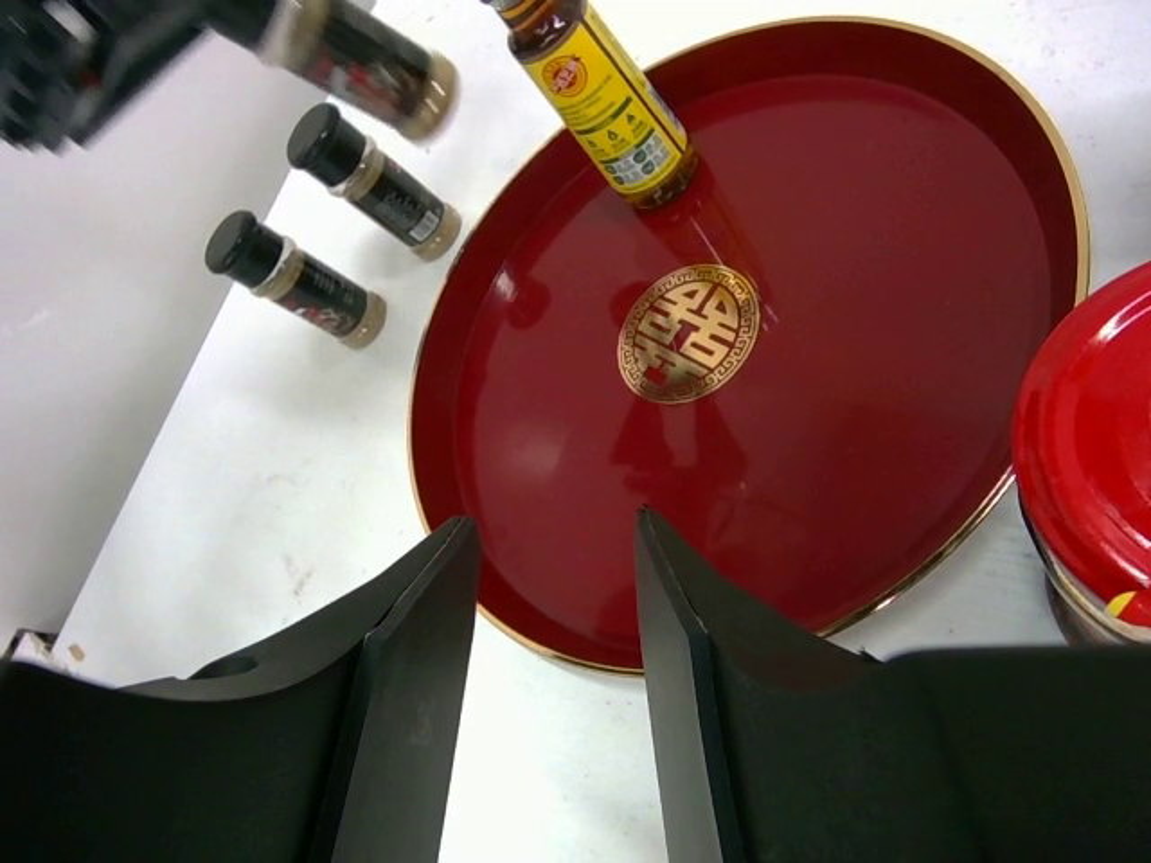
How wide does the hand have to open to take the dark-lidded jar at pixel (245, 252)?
35 millimeters
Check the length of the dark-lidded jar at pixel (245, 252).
110 millimeters
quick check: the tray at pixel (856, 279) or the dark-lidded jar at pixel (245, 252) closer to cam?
the tray
